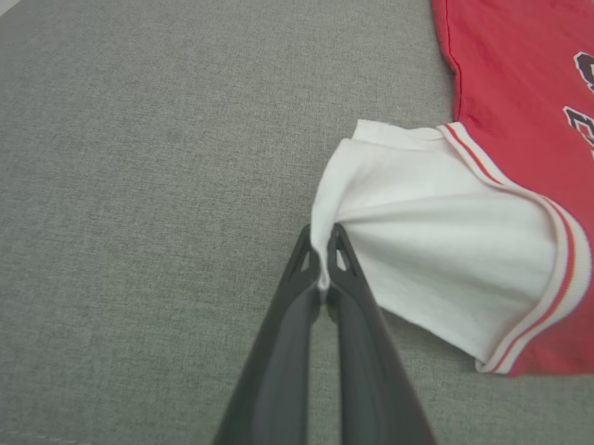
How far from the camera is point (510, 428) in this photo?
12.6cm

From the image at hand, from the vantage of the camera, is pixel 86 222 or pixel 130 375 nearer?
pixel 130 375

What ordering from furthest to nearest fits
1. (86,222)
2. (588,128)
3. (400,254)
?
(588,128)
(86,222)
(400,254)

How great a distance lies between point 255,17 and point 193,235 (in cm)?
18.3

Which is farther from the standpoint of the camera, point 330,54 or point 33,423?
point 330,54

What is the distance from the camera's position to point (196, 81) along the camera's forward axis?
191mm

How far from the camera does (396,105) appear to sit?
0.618 feet

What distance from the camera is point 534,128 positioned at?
0.613 feet

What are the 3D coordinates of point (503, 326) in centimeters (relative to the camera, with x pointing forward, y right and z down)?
(12.8, 9.1, 4.6)

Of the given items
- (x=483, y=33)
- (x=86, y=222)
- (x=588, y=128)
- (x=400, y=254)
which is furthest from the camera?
(x=483, y=33)

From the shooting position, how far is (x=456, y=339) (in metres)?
0.132

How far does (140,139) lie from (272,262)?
10.3 centimetres

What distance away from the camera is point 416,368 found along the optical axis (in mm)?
134

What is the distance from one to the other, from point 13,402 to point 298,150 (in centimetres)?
17.1

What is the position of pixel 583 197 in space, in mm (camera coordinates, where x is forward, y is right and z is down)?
(160, 163, -14)

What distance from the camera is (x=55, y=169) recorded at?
0.525 ft

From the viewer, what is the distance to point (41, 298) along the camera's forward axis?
0.449 ft

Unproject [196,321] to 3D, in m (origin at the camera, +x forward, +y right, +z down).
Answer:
(0.137, -0.045, 0.044)

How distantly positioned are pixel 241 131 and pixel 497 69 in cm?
19.6

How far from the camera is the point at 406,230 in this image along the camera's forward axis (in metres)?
0.117

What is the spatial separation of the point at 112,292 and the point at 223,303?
1.98 inches

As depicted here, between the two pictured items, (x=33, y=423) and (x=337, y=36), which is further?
(x=337, y=36)
